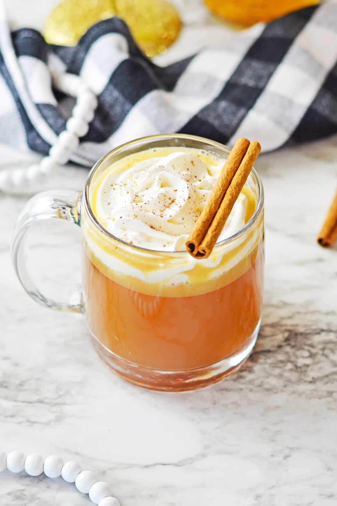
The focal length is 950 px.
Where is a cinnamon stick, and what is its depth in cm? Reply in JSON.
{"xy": [224, 203], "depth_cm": 41.6}
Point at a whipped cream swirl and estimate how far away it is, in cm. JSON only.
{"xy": [161, 201], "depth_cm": 43.7}
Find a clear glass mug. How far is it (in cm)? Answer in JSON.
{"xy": [158, 288], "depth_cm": 41.8}
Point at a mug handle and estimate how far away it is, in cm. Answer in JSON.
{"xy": [20, 246], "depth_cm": 46.3}
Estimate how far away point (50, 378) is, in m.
0.47
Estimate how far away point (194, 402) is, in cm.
46.2
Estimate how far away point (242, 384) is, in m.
0.47
